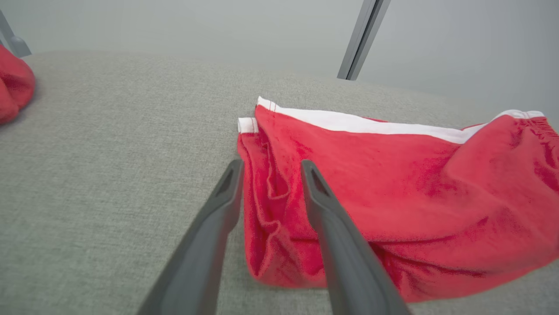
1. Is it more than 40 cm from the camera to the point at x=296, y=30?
Yes.
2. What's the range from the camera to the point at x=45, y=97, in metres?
Somewhere near 0.203 m.
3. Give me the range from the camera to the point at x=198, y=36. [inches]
It's 22.3 in away.
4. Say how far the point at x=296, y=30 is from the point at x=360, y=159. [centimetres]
The distance is about 48.9 cm.
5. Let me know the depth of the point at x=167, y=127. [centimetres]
It's roughly 19.2 cm from the lens.
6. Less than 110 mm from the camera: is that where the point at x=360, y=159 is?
No.
